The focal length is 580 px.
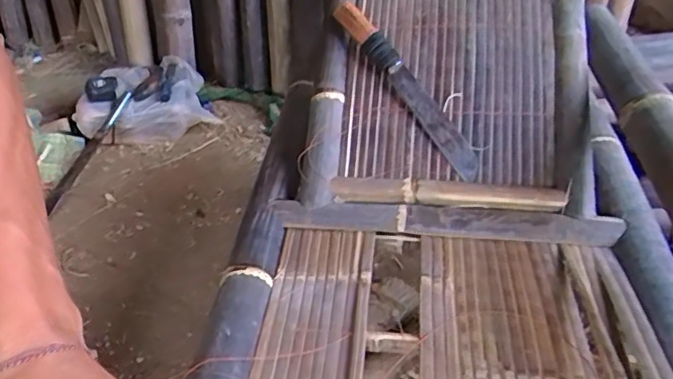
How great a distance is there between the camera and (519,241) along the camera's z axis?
2.702 ft

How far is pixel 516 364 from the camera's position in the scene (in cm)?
66.3

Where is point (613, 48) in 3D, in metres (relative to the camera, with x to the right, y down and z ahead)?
(0.407, -0.207, 0.905)

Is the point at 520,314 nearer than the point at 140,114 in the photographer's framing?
Yes

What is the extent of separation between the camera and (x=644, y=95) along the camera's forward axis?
32.03 inches

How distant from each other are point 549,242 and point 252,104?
3.601 ft

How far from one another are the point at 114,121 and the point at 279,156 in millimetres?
725

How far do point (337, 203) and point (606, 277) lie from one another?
36.5 centimetres

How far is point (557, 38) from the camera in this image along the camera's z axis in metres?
0.901

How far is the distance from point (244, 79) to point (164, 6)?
0.314 meters

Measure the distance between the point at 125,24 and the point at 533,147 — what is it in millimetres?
1338

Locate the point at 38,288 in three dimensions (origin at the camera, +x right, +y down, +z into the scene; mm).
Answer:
(-140, 46, 262)

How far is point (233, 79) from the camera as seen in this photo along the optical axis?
178.5 cm

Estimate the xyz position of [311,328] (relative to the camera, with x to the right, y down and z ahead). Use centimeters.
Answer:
(-3.1, 17.1, 71.3)

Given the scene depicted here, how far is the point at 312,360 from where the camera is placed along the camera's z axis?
2.209ft

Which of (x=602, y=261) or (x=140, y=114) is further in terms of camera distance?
(x=140, y=114)

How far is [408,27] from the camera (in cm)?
95.8

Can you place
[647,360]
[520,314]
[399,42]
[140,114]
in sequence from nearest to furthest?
[647,360] → [520,314] → [399,42] → [140,114]

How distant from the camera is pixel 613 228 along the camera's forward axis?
82.6 cm

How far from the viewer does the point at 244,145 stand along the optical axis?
158.7cm

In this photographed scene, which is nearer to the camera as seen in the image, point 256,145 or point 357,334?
point 357,334

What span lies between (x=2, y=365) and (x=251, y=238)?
0.568 m

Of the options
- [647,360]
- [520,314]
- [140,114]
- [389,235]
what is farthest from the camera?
[140,114]
